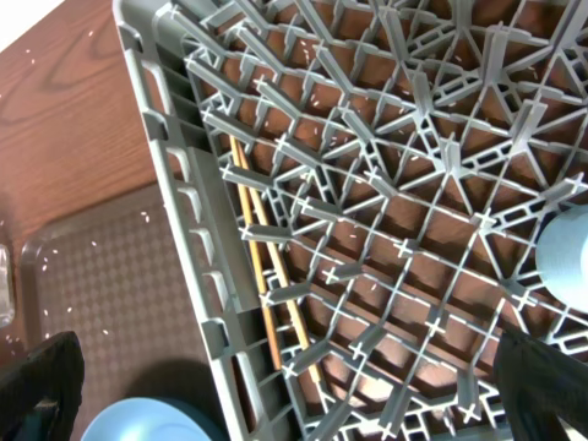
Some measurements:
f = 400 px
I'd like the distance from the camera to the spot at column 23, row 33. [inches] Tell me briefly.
Depth: 23 inches.
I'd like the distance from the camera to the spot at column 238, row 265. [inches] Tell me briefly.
Depth: 14 inches.
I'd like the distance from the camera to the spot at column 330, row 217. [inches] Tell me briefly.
Depth: 14 inches.
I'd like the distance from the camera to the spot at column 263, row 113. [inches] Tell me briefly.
Depth: 16 inches.
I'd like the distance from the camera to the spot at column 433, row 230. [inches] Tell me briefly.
Depth: 13 inches.
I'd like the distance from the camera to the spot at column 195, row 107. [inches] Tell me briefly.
Depth: 17 inches.
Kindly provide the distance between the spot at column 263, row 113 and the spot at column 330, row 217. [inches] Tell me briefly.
About 5 inches, straight-line.
